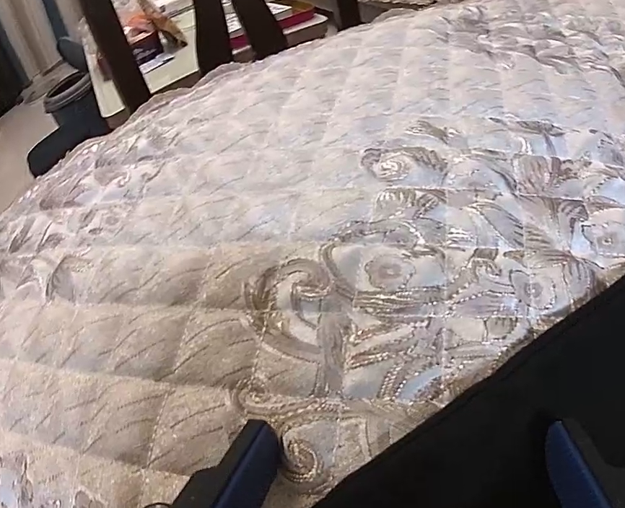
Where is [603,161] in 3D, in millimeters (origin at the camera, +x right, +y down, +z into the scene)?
(130, -47, 169)

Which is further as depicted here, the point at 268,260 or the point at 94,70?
the point at 94,70

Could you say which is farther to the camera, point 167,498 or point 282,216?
point 282,216

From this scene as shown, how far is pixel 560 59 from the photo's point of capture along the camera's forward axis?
236 mm

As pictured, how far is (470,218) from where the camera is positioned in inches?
6.23

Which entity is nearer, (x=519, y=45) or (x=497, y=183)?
(x=497, y=183)

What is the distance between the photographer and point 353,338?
135mm

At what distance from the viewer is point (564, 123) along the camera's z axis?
0.190 metres

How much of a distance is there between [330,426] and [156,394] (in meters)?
0.060

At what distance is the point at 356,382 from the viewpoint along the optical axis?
4.94 inches

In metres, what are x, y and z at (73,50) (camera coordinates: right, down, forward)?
(-1.038, -0.861, 1.529)

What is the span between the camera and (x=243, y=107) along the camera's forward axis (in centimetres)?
24.1

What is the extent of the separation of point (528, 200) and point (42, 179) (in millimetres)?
278

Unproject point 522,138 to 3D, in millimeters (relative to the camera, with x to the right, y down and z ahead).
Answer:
(95, -57, 186)

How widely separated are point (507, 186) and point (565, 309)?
0.201 feet

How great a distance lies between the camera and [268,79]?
260 mm

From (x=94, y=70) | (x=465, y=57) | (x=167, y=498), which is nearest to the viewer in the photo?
(x=167, y=498)

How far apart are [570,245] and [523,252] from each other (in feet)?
0.064

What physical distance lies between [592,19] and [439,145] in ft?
0.759

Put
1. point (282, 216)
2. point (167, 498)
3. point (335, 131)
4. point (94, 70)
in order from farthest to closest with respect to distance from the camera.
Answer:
1. point (94, 70)
2. point (335, 131)
3. point (282, 216)
4. point (167, 498)

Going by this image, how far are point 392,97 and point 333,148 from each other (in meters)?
0.052

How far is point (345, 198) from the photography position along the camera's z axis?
176 mm

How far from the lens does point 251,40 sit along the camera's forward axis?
59.7 cm
